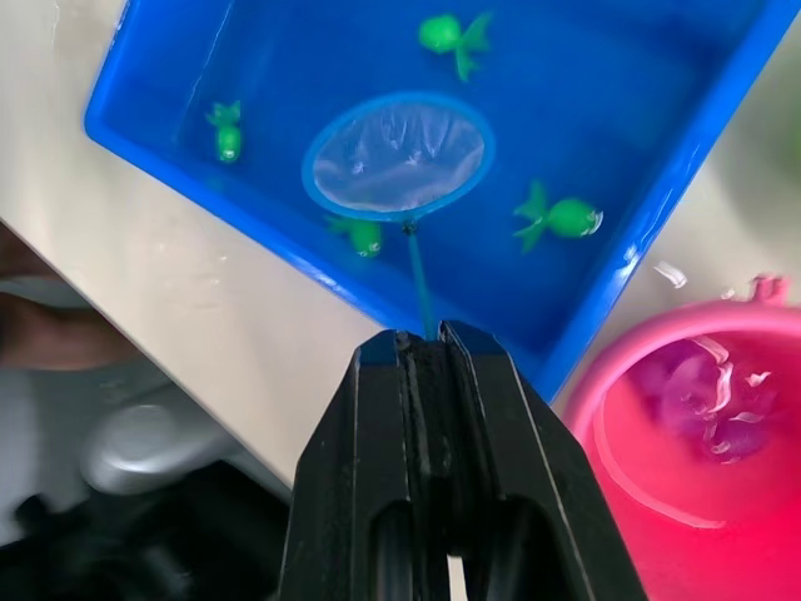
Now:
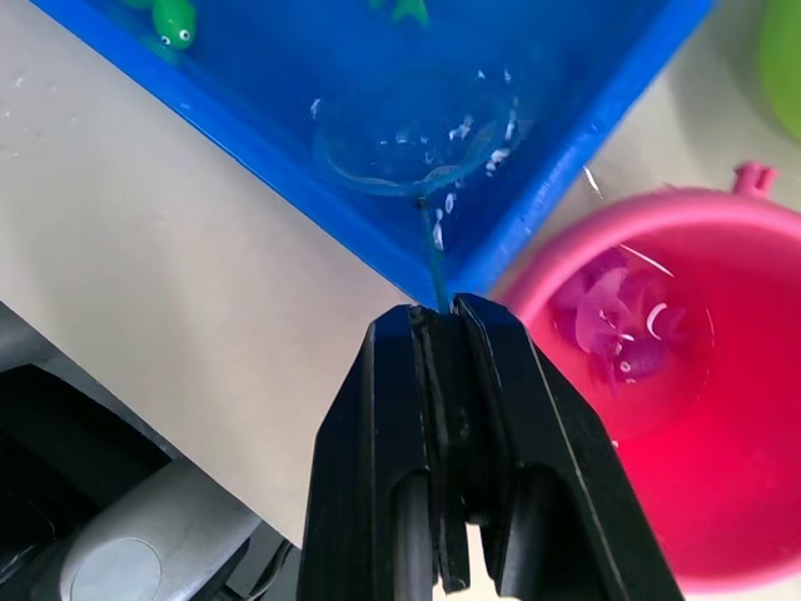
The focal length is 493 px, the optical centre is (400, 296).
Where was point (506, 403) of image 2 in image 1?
on the gripper
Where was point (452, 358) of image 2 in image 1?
on the gripper
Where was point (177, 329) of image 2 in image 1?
hidden
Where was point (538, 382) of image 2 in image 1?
on the gripper
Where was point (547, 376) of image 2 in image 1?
on the gripper
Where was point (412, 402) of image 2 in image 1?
on the gripper
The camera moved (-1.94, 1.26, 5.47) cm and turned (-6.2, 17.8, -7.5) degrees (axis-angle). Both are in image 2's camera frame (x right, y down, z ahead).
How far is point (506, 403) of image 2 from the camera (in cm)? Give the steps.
Match in image 1: it moves with the camera, so can't triangulate
Depth ~ 6.1 cm
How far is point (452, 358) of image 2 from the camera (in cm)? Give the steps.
Match in image 1: it moves with the camera, so can't triangulate
Depth ~ 7.3 cm
